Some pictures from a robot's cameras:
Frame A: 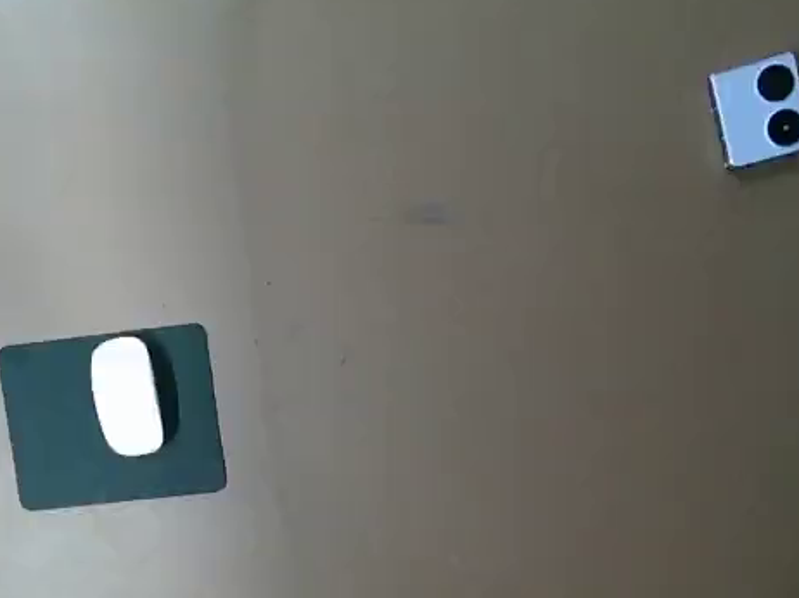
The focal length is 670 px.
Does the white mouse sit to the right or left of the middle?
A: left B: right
A

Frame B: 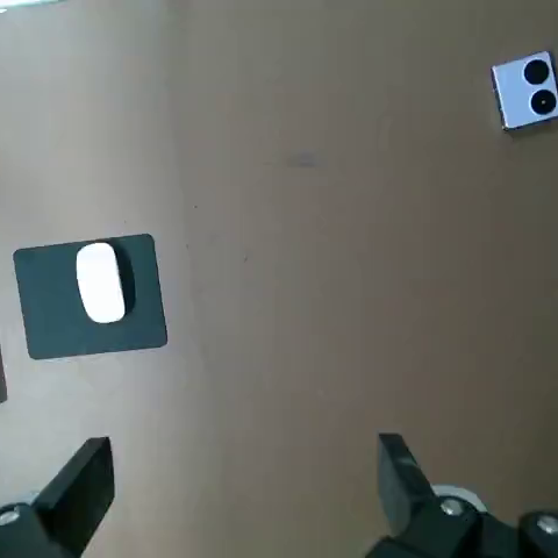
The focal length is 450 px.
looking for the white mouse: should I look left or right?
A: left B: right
A

